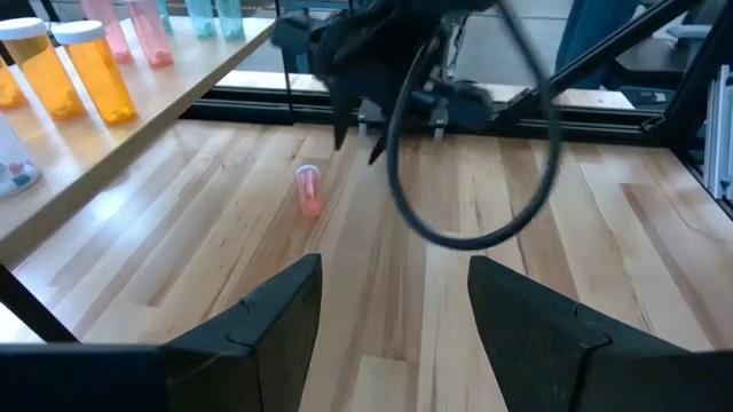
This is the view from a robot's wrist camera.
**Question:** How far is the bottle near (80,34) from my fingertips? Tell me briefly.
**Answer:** Close to 250 mm.

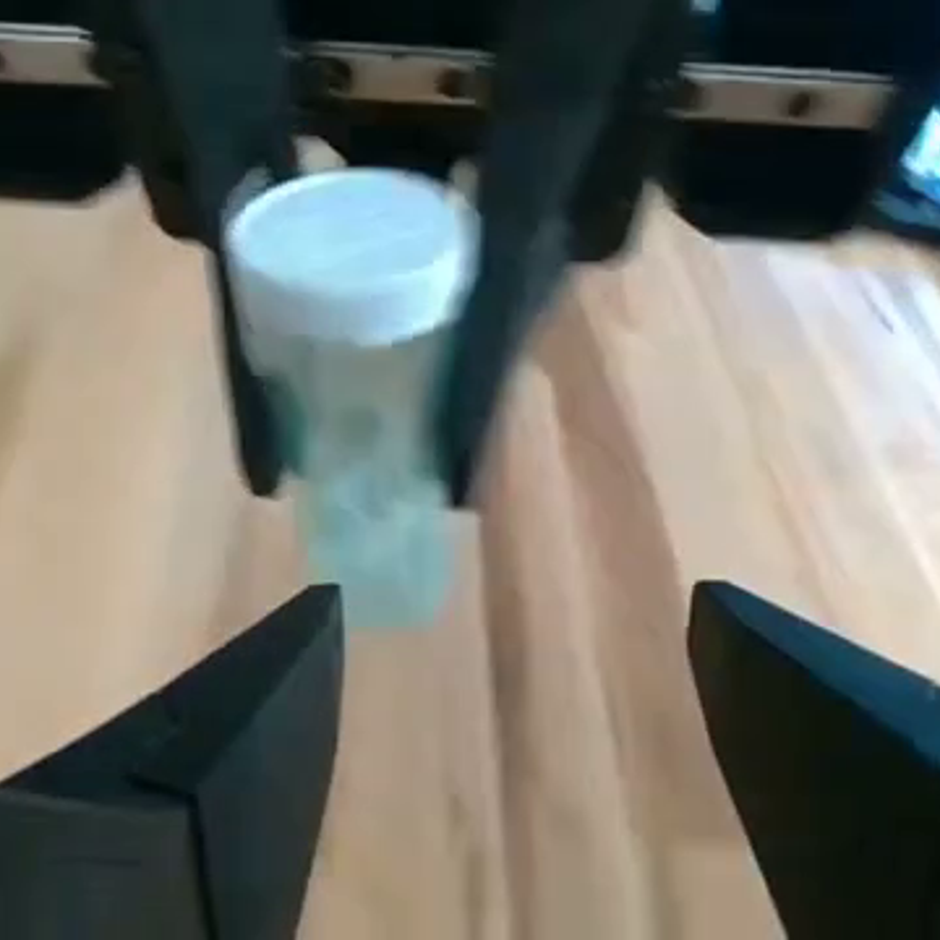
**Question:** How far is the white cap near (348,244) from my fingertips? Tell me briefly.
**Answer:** Close to 53 mm.

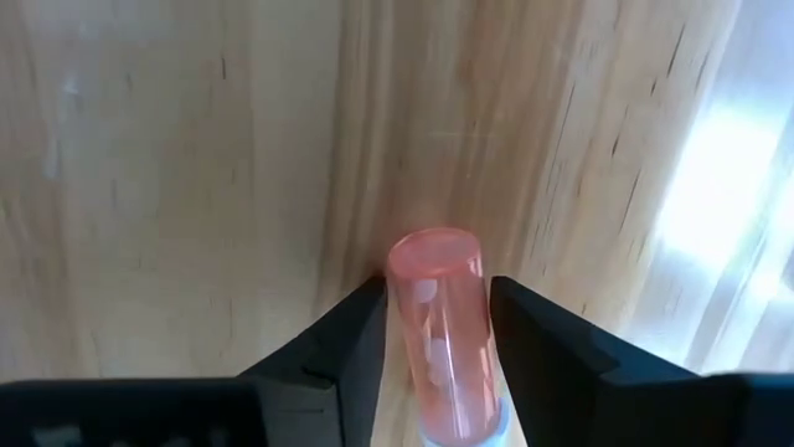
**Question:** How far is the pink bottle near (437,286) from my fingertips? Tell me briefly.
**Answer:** Close to 17 mm.

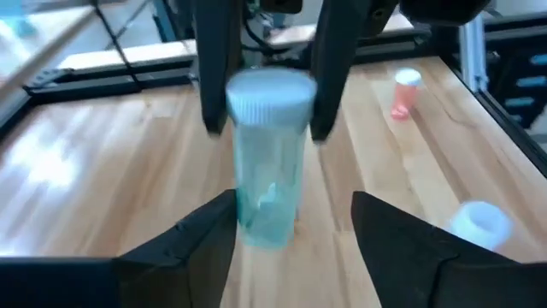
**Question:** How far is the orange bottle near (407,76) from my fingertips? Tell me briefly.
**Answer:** Close to 305 mm.

